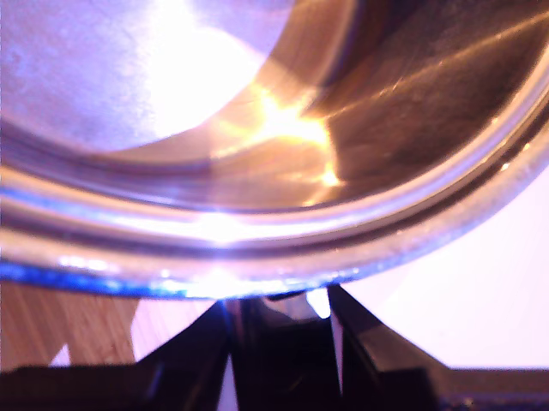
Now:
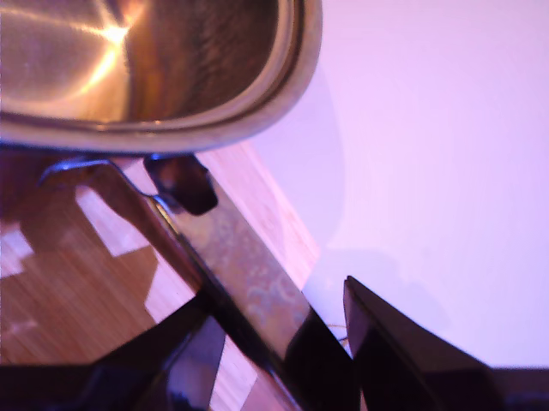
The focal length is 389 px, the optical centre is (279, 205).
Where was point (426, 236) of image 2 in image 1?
[435, 302]
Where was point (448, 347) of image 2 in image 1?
on the gripper
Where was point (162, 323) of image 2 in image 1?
on the gripper
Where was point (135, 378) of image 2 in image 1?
on the gripper
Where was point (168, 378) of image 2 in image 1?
on the gripper
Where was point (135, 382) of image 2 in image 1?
on the gripper
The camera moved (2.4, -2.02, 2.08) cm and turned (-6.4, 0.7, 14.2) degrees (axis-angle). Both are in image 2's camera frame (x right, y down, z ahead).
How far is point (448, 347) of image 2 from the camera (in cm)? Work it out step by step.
Match in image 1: it moves with the camera, so can't triangulate
Depth ≈ 8.6 cm
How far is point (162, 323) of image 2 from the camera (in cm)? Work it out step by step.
Match in image 1: it moves with the camera, so can't triangulate
Depth ≈ 9.7 cm
